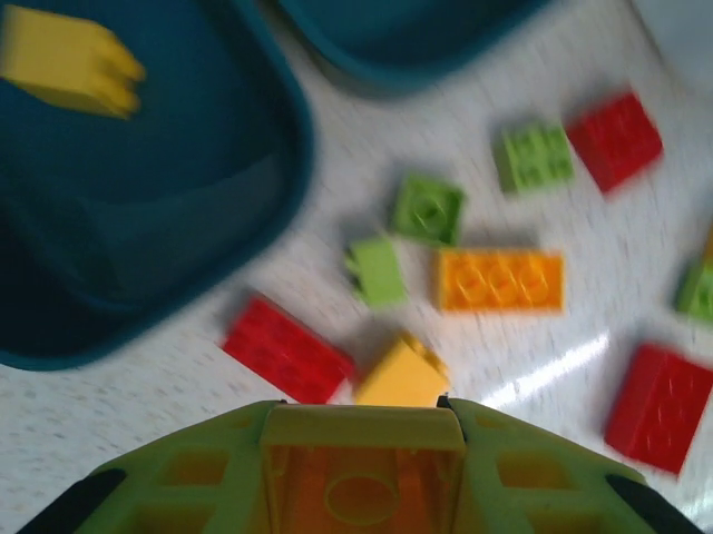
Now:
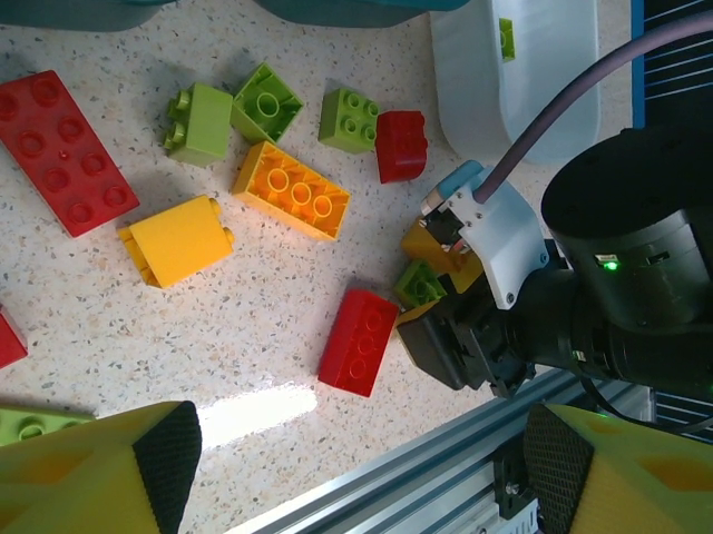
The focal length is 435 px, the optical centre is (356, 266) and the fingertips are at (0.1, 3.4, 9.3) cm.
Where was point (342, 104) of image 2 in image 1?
[513, 154]
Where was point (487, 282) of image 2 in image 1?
out of view
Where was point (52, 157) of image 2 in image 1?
[282, 362]
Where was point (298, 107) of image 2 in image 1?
[461, 194]
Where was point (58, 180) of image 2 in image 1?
[292, 377]
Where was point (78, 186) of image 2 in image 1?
[306, 374]
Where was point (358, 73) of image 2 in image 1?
[522, 89]
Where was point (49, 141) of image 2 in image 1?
[275, 352]
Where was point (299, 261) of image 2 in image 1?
[531, 336]
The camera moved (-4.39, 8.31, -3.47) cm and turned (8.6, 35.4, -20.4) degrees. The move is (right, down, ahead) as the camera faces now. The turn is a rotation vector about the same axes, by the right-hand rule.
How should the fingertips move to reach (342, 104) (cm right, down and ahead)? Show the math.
Same point in image 1: (513, 154)
Lens distortion: small
Corrected for the turn = (513, 154) rotated by (-8.6, -35.4, 20.4) degrees = (256, 236)
Disparity in y = 236 − 104 = 132 px
Pixels from centre = 236 − 266 = -30 px
Depth = (focal length × move down − pixels from centre × move ahead) ÷ disparity = (435 × 8.31 − (-30) × (-3.47)) ÷ 132 = (3614.85 − 104.1) ÷ 132 = 3510.75 ÷ 132 = 26.6 cm
Right of the camera = (x − centre x) × depth ÷ focal length = (342 − 356) × 26.6 ÷ 435 = -0.9 cm
Down from the camera = (y − centre y) × depth ÷ focal length = (104 − 266) × 26.6 ÷ 435 = -9.9 cm
From the fingertips = (right, down, depth) − fingertips = (-0.9, -9.9, 26.6) − (0.1, 3.4, 9.3) = (-1.0, -13.3, 17.3) cm
Is that point where the fingertips would close? no
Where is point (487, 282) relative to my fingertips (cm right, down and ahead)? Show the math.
Same point in image 1: out of view, so can't triangulate
Depth ≈ 25.5 cm
Right of the camera = (x − centre x) × depth ÷ focal length = (487 − 356) × 25.5 ÷ 435 = 7.7 cm
Down from the camera = (y − centre y) × depth ÷ focal length = (282 − 266) × 25.5 ÷ 435 = 0.9 cm
From the fingertips = (right, down, depth) − fingertips = (7.7, 0.9, 25.5) − (0.1, 3.4, 9.3) = (7.6, -2.5, 16.2) cm
Is that point where the fingertips would close? no
